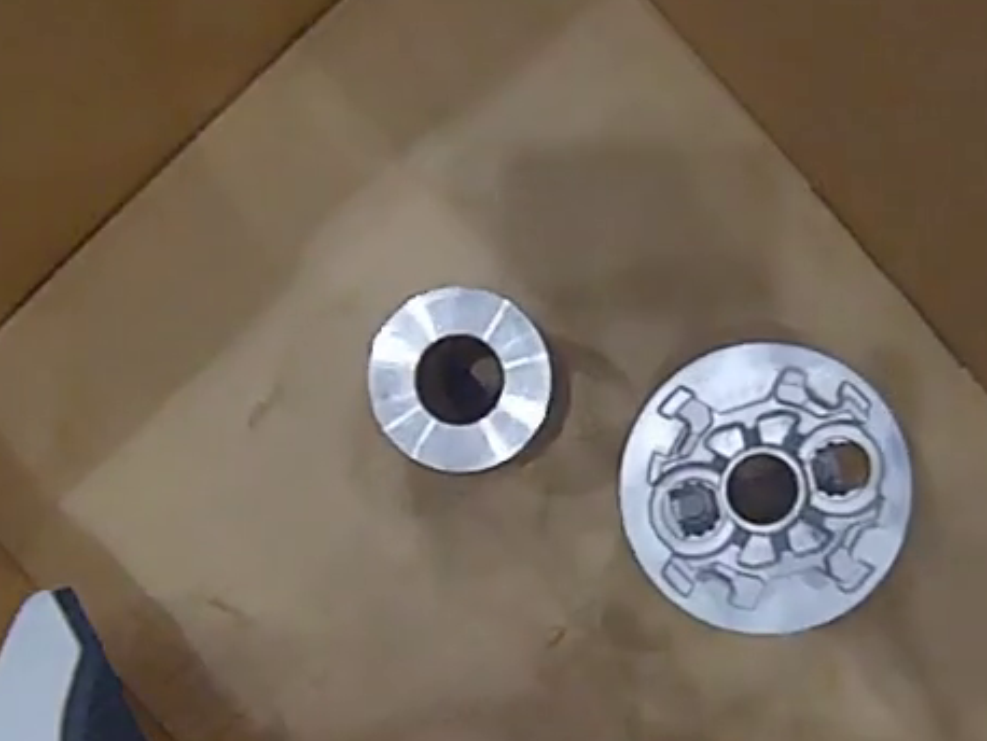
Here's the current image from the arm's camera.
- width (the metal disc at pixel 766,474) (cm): 6.1
